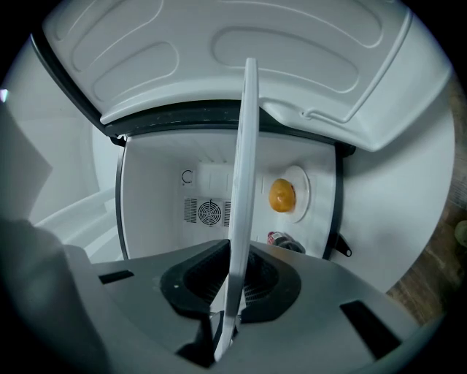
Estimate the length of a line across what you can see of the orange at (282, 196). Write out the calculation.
Physical size ~ 8.7 cm
Edge pixels: (282, 178), (282, 212)
Apparent size = 212 - 178 = 34 px
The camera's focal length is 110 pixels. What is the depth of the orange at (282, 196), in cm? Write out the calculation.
Depth = focal length * physical size / apparent size = 110 * 8.7 / 34 = 28.1 cm
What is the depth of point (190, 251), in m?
0.076
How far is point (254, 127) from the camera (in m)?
0.067
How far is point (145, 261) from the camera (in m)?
0.054
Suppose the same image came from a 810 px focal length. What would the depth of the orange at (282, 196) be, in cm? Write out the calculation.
Depth = focal length * physical size / apparent size = 810 * 8.7 / 34 = 207.3 cm
